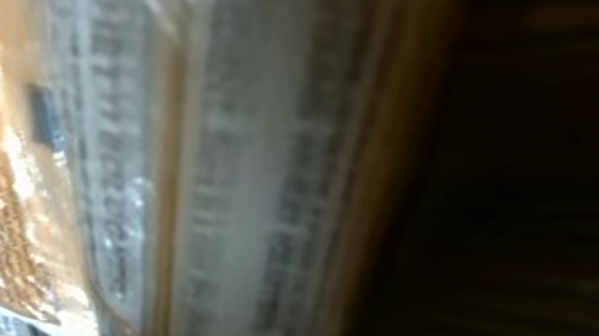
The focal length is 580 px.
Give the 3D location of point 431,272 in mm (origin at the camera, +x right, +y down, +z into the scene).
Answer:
(18, 15, 86)

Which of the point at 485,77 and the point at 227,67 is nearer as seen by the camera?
the point at 227,67

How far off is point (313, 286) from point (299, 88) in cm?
2.2

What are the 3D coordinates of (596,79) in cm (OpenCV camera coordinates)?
(3.1, -0.9, 6.6)

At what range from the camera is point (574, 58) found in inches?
2.59

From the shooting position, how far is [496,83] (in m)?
0.071

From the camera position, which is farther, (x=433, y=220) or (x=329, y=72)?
(x=433, y=220)

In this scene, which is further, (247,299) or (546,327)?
(546,327)

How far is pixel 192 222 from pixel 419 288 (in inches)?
1.78

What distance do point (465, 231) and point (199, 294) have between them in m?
0.039

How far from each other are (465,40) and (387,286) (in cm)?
3.9

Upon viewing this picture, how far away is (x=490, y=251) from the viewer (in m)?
0.080

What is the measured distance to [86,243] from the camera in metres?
0.062

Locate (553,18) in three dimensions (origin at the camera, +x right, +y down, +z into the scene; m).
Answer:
(0.026, -0.016, 0.065)

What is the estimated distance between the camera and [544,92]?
2.71 inches

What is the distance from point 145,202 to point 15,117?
0.031 metres

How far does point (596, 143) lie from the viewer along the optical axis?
6.8 centimetres

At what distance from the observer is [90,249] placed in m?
0.061

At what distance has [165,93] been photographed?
0.162ft

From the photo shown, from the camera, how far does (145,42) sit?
0.048 metres
